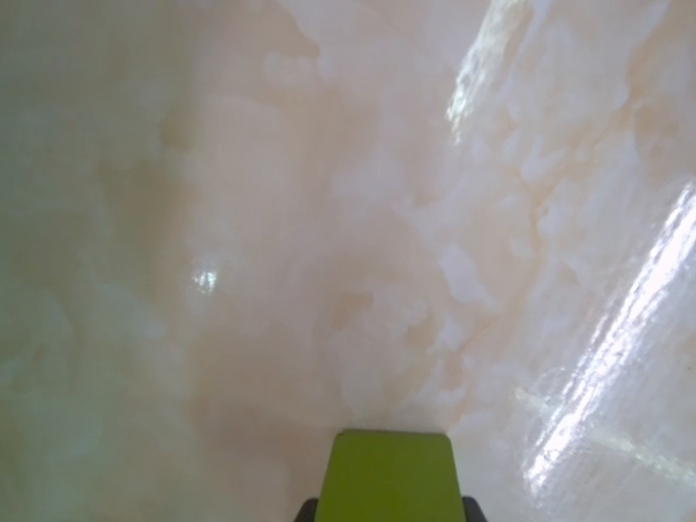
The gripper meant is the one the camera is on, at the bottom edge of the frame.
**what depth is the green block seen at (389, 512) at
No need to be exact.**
About 8 centimeters

